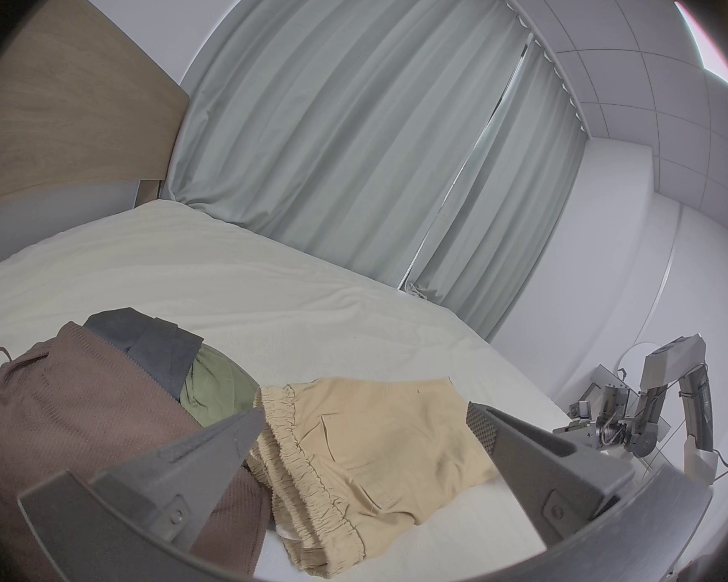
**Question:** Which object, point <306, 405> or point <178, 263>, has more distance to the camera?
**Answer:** Point <178, 263> is the farther one.

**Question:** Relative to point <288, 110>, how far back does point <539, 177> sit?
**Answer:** Just about 60.5 cm.

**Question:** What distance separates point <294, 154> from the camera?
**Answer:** Close to 87.4 cm.

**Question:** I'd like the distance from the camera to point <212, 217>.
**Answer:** Close to 83.3 cm.

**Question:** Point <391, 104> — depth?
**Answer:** Its depth is about 90.7 cm.

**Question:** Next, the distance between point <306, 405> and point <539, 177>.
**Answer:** It's about 221.6 cm.

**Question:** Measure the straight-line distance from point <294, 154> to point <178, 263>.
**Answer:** About 74.6 cm.

